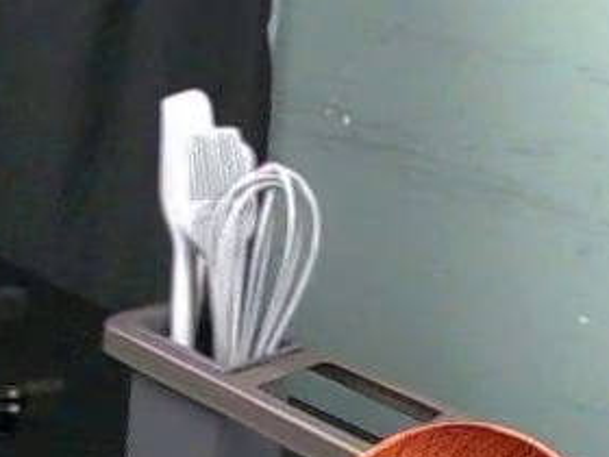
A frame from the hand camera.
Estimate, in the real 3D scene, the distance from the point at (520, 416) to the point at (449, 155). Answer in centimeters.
28.8 cm
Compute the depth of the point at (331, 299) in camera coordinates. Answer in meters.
1.025 m
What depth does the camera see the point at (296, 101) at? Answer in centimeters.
102.0 cm
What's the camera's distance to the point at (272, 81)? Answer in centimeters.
103.8 cm
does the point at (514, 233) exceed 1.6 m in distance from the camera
no
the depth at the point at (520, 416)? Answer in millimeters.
890 mm
